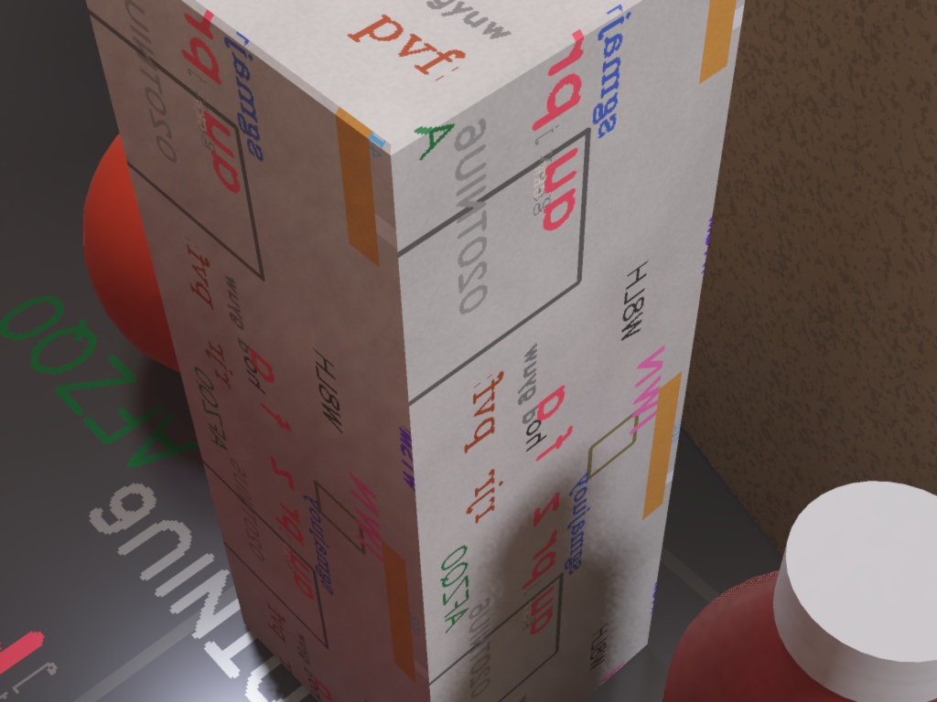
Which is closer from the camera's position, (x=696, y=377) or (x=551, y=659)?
(x=551, y=659)

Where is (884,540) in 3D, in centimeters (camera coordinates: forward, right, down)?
(21.4, 6.0, 2.7)

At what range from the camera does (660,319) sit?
26.5 centimetres

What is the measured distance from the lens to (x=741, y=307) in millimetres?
354

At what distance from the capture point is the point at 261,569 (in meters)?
0.333

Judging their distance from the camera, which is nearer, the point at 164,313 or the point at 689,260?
the point at 689,260

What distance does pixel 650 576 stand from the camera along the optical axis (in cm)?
34.1

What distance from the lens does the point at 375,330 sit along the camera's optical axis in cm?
21.5

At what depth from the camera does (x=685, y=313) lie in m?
0.272

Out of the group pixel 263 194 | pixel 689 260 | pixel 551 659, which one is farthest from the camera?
pixel 551 659

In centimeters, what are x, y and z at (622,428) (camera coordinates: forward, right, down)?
(28.1, 2.9, 1.5)

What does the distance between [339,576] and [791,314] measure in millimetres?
118

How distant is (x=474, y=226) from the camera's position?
0.205 m

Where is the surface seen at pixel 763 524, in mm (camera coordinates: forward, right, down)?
(387, 77, 45)

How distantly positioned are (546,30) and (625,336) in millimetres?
76

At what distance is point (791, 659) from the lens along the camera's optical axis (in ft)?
0.723

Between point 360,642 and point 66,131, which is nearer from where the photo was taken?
point 360,642

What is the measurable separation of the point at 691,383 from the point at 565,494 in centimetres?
12.4

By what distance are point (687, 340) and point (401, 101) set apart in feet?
0.353

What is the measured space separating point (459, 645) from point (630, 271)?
0.085 meters

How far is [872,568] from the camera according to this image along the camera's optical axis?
0.211 metres

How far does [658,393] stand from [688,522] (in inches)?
4.60

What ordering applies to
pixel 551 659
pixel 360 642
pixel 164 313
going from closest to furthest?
pixel 360 642, pixel 551 659, pixel 164 313
